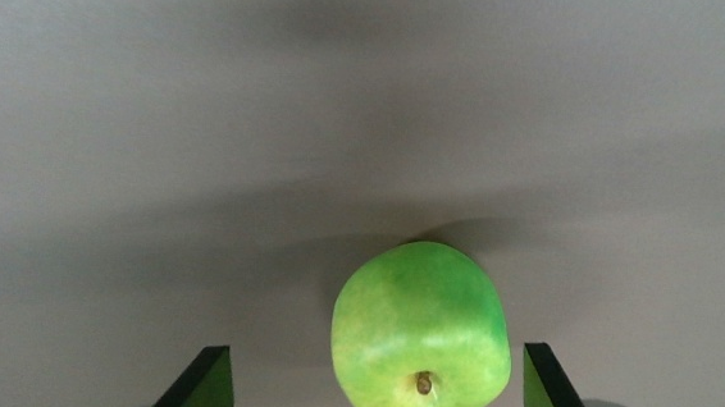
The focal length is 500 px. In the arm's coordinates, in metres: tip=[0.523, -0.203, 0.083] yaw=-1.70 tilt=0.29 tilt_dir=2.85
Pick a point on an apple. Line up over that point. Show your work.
Apple: at (420, 334)
Where the gripper would land: (388, 268)
Gap right in the image ≈ 0.014 m
Gap up in the image ≈ -0.015 m
Image right, in the arm's axes = (cos(yaw), sin(yaw)) = (cos(-1.70), sin(-1.70)) = (-0.129, -0.992)
Image up, in the arm's axes = (-sin(yaw), cos(yaw)) = (0.992, -0.129)
Move = gap right * image right + gap up * image up = 0.014 * (-0.129, -0.992) + (-0.015) * (0.992, -0.129) = (-0.017, -0.012) m
New position = tip + move = (0.523, -0.203) + (-0.017, -0.012) = (0.506, -0.215) m
Length of the move = sqrt((-0.017)^2 + (-0.012)^2) = 0.021 m
Lined up to begin with (within 0.02 m)? 0.021 >= 0.02, so no
